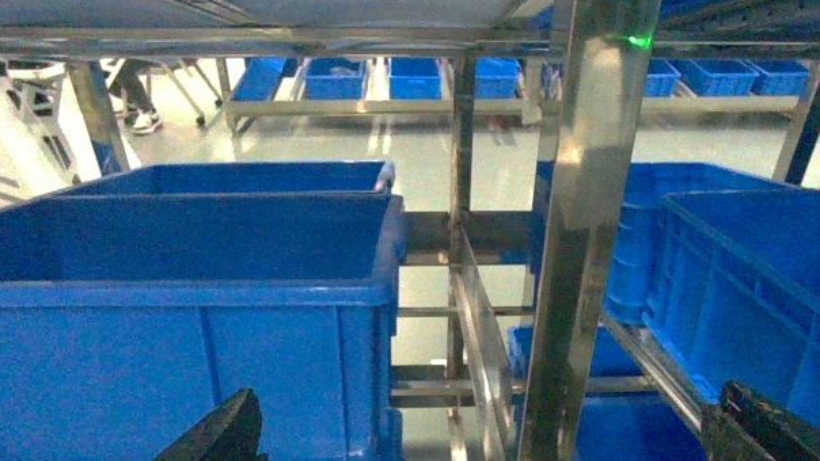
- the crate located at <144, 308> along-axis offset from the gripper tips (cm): 25.3
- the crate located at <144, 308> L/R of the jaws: left
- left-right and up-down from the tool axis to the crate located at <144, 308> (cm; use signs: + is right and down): (-22.2, 15.4)
